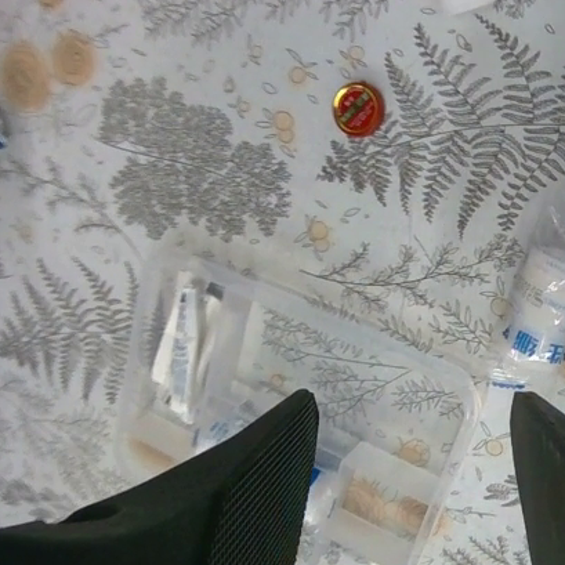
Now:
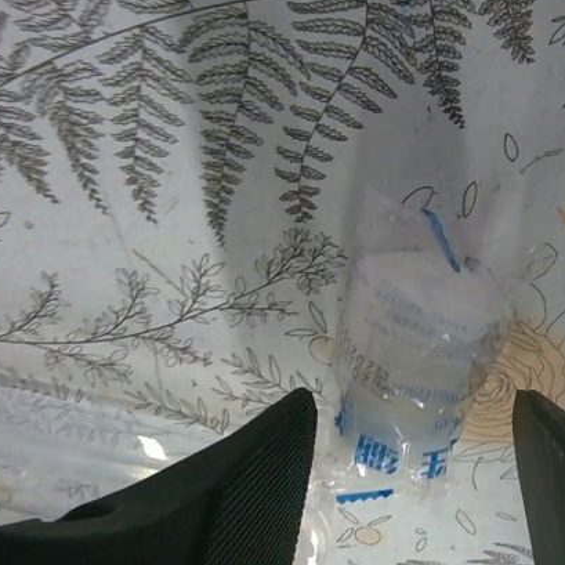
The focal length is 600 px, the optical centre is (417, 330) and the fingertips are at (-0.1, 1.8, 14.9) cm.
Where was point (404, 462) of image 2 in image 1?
[539, 348]
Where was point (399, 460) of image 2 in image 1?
[537, 347]
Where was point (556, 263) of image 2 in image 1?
out of view
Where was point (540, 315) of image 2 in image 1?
out of view
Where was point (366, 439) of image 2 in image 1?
[521, 333]
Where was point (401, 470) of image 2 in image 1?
[537, 353]
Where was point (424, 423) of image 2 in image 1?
[554, 326]
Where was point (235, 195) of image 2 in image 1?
[475, 213]
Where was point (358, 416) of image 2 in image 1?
[518, 322]
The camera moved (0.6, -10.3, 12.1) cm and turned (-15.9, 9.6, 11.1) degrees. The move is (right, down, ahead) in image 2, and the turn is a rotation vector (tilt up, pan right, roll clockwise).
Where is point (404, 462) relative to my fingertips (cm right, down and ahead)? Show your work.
Same point in image 1: (539, 348)
Lens distortion: small
With the camera's turn undone = (539, 348) rotated by (15.9, -9.6, -11.1) degrees = (424, 166)
Disparity in y = 166 - 462 = -296 px
Pixels from centre = 166 - 330 = -164 px
Depth = (focal length * move down - pixels from centre * move ahead) / disparity = (600 * (-10.3) - (-164) * 12.1) / (-296) = (-6180 - (-1984.4)) / (-296) = -4195.6 / (-296) = 14.2 cm
Right of the camera = (x - centre x) * depth / focal length = (404 - 417) * 14.2 / 600 = -0.3 cm
Down from the camera = (y - centre y) * depth / focal length = (462 - 330) * 14.2 / 600 = 3.1 cm
From the fingertips = (right, down, depth) - fingertips = (-0.3, 3.1, 14.2) - (-0.1, 1.8, 14.9) = (-0.2, 1.3, -0.7) cm
Between the fingers? yes
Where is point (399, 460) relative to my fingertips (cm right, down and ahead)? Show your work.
Same point in image 1: (537, 347)
Lens distortion: small
With the camera's turn undone = (537, 347) rotated by (15.9, -9.6, -11.1) degrees = (422, 165)
Disparity in y = 165 - 460 = -295 px
Pixels from centre = 165 - 330 = -165 px
Depth = (focal length * move down - pixels from centre * move ahead) / disparity = (600 * (-10.3) - (-165) * 12.1) / (-295) = (-6180 - (-1996.5)) / (-295) = -4183.5 / (-295) = 14.2 cm
Right of the camera = (x - centre x) * depth / focal length = (399 - 417) * 14.2 / 600 = -0.4 cm
Down from the camera = (y - centre y) * depth / focal length = (460 - 330) * 14.2 / 600 = 3.1 cm
From the fingertips = (right, down, depth) - fingertips = (-0.4, 3.1, 14.2) - (-0.1, 1.8, 14.9) = (-0.3, 1.3, -0.7) cm
Between the fingers? yes
